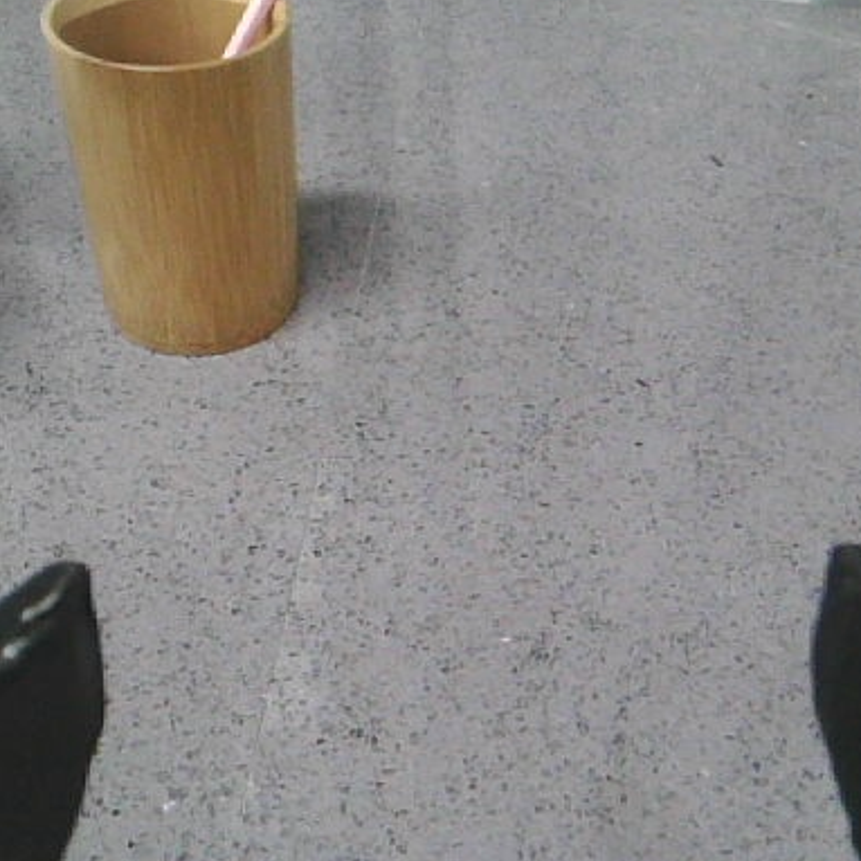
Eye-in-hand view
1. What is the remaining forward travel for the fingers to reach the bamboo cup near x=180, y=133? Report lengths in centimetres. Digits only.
26.7
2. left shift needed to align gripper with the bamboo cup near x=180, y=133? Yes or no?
Yes
